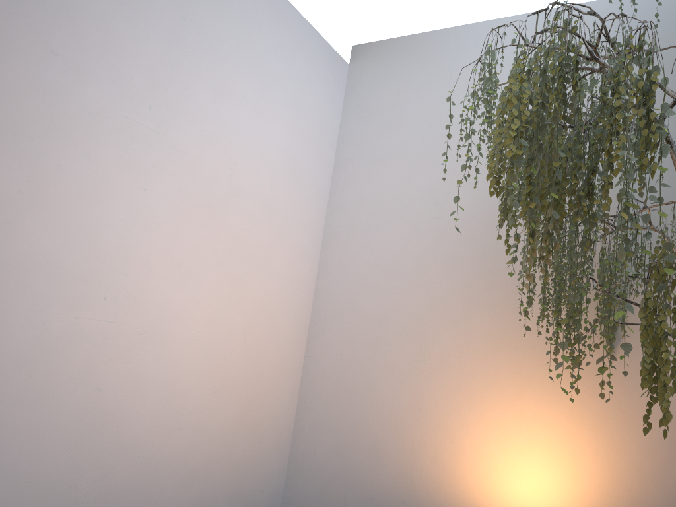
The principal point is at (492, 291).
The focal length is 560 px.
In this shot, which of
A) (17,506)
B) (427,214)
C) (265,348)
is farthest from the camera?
(427,214)

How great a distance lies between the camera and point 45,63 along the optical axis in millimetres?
2093

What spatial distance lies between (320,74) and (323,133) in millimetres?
373

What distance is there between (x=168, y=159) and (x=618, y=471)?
2.64 meters

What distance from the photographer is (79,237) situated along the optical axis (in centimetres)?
221

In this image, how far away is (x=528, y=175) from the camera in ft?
5.42

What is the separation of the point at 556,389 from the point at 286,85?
2.42 m

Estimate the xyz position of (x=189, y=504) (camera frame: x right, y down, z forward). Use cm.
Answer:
(-147, 104, 271)

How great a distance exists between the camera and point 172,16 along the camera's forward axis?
2.60 meters

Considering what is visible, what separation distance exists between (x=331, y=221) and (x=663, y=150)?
270 centimetres

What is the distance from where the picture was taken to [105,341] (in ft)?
7.59

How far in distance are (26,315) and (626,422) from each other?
8.43ft

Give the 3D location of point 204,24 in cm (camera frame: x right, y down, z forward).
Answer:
(-147, -133, 278)

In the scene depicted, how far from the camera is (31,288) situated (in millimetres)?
2050

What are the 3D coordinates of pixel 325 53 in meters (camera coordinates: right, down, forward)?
(-1.16, -1.58, 3.69)

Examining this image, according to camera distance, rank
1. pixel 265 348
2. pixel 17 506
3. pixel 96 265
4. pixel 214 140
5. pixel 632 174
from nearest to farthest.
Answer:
pixel 632 174 → pixel 17 506 → pixel 96 265 → pixel 214 140 → pixel 265 348

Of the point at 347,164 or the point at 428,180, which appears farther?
the point at 347,164

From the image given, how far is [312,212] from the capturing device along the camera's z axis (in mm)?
3578

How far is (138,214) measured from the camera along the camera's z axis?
8.03 ft

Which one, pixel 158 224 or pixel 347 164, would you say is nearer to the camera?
pixel 158 224

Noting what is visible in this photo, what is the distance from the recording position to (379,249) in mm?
3507

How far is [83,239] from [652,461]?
2.69m
